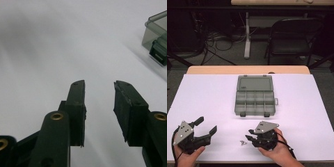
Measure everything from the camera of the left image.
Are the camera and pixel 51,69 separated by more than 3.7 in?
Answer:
yes
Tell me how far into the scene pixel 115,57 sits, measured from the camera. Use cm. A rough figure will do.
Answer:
approximately 21 cm
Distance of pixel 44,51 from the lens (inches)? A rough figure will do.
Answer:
approximately 9 in
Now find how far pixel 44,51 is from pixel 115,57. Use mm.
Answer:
approximately 103 mm
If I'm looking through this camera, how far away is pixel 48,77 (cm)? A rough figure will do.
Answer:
approximately 19 cm
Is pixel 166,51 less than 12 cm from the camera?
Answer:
no
